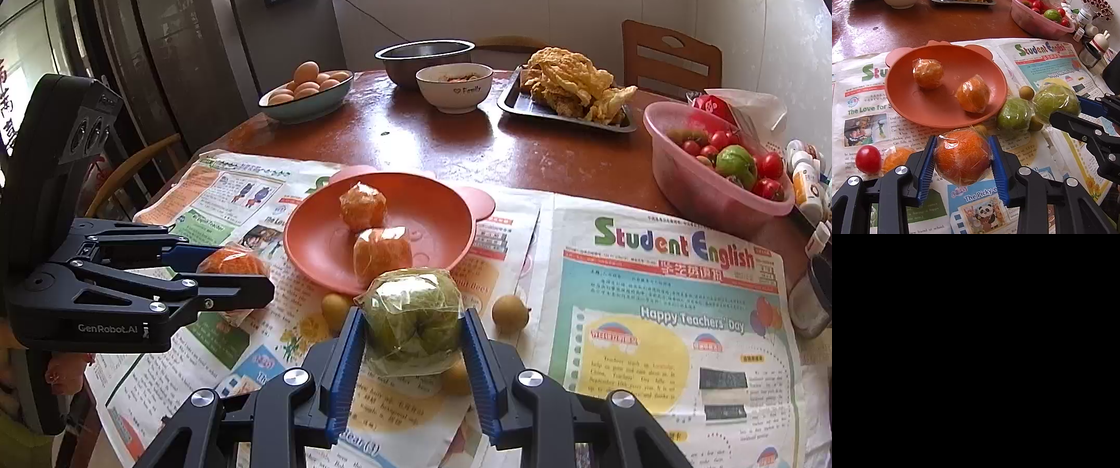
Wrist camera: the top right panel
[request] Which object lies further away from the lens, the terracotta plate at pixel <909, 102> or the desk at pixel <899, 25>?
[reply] The desk.
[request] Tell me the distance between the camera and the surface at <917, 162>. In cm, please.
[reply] 8.8 centimetres.
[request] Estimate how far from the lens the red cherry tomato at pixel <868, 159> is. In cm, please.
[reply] 12.9 centimetres.
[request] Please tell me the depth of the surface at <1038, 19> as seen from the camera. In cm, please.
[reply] 31.2 centimetres.
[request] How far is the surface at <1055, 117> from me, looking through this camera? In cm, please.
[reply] 14.0 centimetres.
